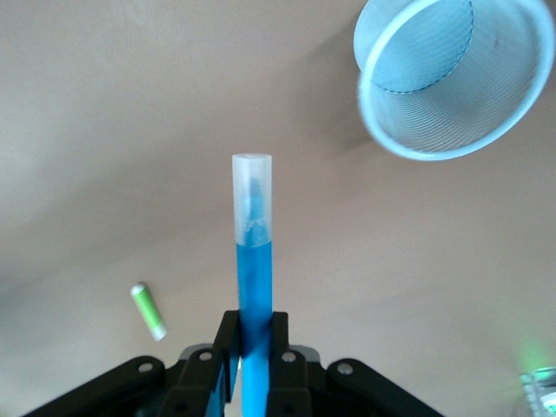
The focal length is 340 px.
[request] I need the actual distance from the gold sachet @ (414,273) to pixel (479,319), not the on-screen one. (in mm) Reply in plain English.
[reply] I can't answer that: there isn't a gold sachet in the photo.
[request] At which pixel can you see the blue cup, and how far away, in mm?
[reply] (452,78), 241 mm
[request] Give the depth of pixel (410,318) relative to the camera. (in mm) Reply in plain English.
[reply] Pixel (410,318) appears at a camera distance of 466 mm.
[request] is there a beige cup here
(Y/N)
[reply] N.
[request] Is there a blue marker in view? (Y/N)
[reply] Y.
